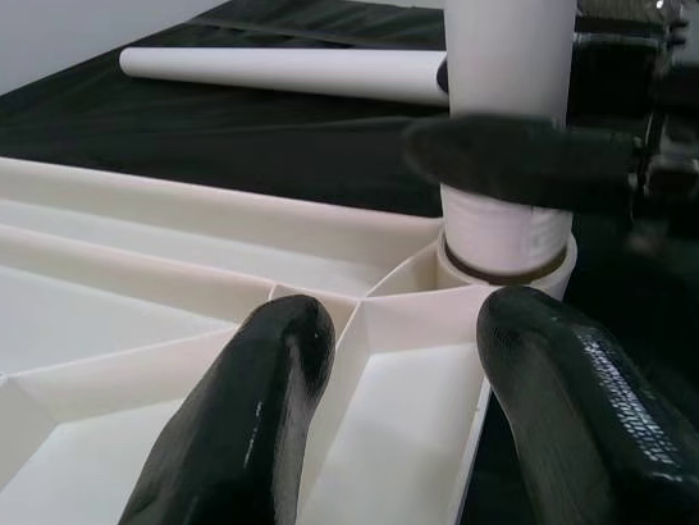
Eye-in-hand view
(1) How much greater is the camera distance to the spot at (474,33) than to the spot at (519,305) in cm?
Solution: 5.4
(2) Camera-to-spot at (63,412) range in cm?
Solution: 17.3
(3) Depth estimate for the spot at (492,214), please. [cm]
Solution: 16.6
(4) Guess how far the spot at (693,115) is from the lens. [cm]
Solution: 12.7
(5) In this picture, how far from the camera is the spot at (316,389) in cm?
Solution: 8.9
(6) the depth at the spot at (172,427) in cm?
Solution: 6.7
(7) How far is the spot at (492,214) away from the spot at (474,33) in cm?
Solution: 5.5
